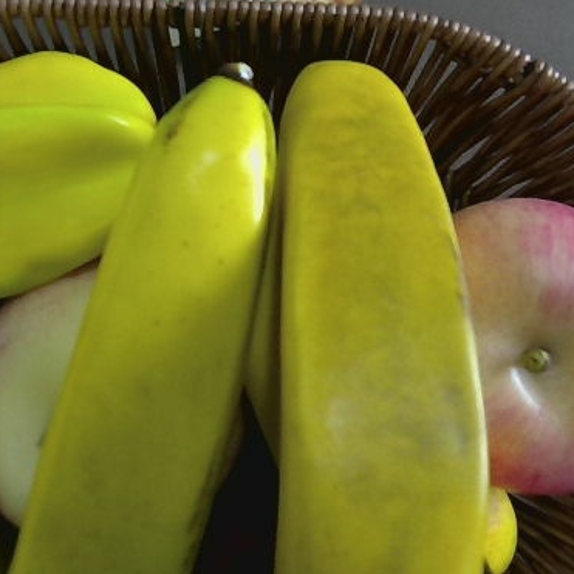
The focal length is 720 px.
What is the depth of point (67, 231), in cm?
18.6
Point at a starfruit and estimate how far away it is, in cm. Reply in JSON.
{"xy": [50, 186], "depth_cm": 18.5}
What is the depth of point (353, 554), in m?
0.11
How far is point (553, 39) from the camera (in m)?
0.26
